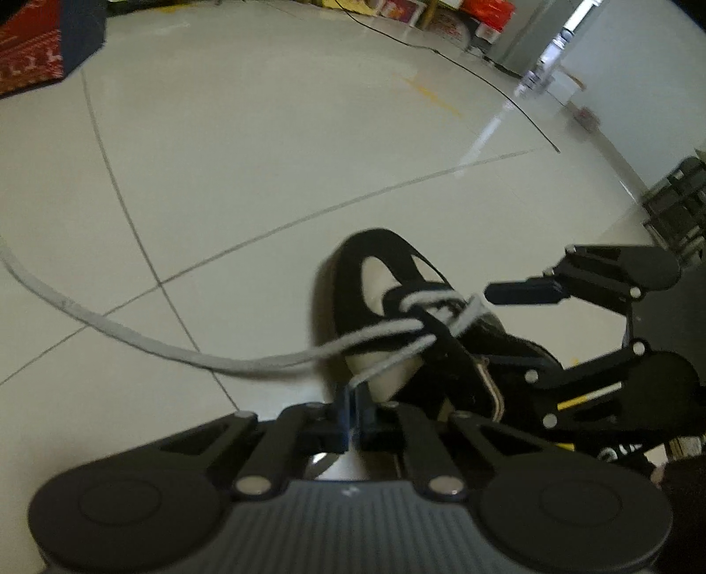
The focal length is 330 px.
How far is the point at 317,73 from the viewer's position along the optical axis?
1.399ft

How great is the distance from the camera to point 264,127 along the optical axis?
0.308 meters

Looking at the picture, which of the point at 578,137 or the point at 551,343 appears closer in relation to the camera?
the point at 551,343

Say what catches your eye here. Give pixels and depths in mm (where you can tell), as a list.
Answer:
- grey-white lace (398, 356)
- shoe (353, 282): 201 mm
- pale tiled floor (264, 132): 305 mm

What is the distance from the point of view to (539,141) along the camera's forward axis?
29.64 inches

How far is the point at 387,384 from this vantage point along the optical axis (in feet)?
0.562

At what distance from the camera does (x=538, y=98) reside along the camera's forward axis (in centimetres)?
144.4

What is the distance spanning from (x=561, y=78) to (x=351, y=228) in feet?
11.404

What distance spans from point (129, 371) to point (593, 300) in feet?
0.939

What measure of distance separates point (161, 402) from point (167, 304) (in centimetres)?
6.4

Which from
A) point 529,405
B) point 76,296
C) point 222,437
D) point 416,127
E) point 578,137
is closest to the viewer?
point 222,437

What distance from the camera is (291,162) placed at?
0.966ft

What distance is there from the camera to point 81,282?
0.170 m

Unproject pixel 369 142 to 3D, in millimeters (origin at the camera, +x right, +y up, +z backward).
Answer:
(25, 204, -362)

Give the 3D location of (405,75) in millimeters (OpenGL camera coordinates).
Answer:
(121, 508, -571)

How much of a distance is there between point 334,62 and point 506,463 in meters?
0.649

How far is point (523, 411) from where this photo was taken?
14.0 cm

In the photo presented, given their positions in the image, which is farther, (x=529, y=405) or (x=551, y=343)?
(x=551, y=343)
